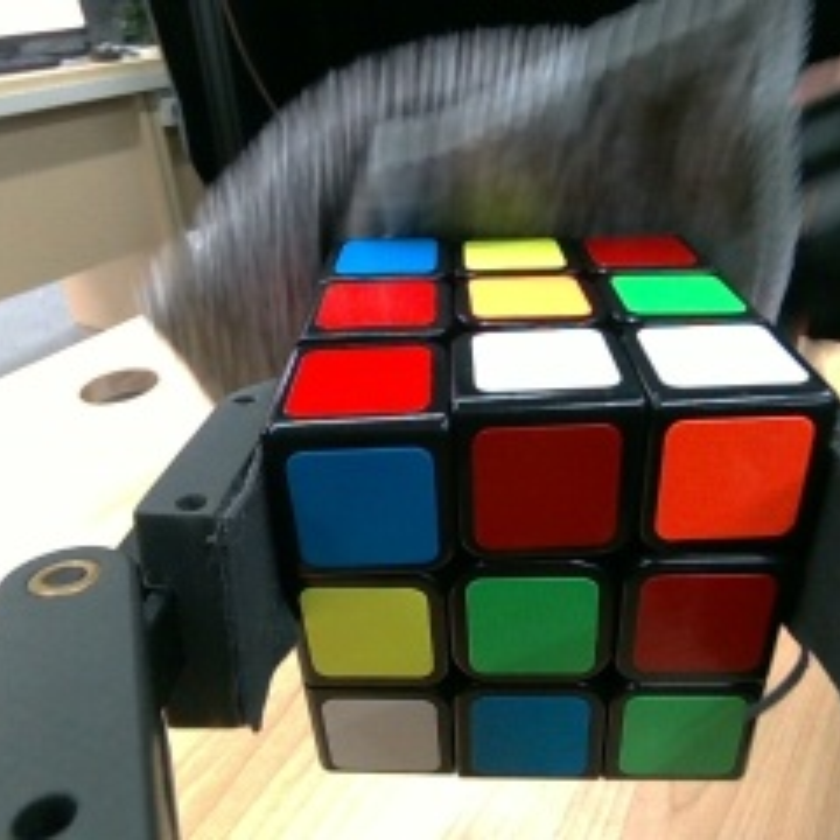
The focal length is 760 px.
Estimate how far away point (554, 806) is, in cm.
22.3
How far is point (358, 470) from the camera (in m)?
0.08
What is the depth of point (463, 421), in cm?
7.8
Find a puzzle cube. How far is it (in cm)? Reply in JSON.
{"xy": [544, 509], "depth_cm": 8.2}
